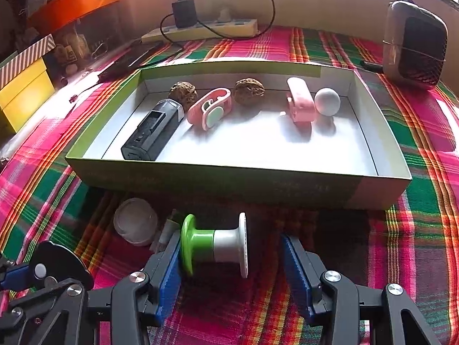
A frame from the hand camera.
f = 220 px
how long is the pink clip at pixel (208, 109) actually, not in the image
1) 90 mm
2) 24 mm
3) 175 mm
4) 46 mm
Answer: 4)
